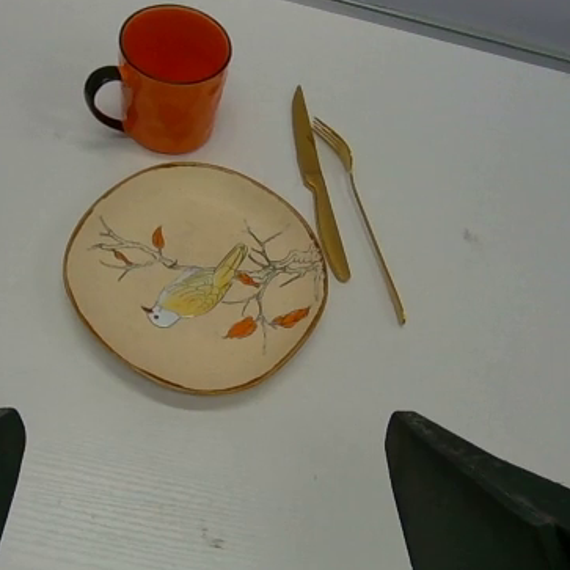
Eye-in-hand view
I'm aiming for the mug: left or right from here?
left
If I'm looking through this camera, how far away is the mug (cm)?
around 50.2 cm
How far is the painted bird displaced sideways from the gripper fingers (cm)?
2.0 cm to the left
